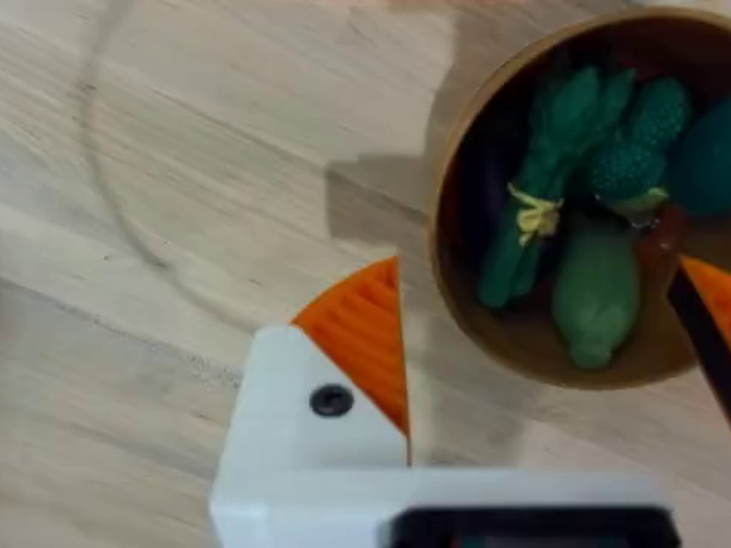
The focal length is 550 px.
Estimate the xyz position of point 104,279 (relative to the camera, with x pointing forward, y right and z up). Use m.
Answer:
(0.321, -0.146, -0.003)

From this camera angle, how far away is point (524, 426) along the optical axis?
12.94 inches

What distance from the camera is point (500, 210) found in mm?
236

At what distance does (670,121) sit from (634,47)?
36mm

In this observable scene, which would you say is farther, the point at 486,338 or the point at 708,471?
the point at 708,471

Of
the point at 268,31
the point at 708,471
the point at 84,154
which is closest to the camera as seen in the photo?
the point at 268,31

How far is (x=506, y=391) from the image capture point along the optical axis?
12.73 inches

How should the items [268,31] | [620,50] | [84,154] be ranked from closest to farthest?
[620,50]
[268,31]
[84,154]

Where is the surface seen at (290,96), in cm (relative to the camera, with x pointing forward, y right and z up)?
(28.4, -3.8, 9.0)

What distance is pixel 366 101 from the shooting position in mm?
281

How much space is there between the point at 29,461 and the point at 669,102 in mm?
406

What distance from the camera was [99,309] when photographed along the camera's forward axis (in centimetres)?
32.8

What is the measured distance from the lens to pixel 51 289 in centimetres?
32.6

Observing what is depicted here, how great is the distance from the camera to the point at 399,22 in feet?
0.88

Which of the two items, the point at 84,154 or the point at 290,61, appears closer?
the point at 290,61

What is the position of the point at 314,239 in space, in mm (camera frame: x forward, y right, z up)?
(305, -27, 19)

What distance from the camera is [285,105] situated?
0.937 ft

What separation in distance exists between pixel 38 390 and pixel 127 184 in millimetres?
143

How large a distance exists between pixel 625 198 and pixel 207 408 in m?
0.26

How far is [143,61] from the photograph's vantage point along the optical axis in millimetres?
285

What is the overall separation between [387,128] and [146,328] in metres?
0.18

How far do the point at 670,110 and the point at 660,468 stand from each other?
233 mm

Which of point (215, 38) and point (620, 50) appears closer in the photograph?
point (620, 50)
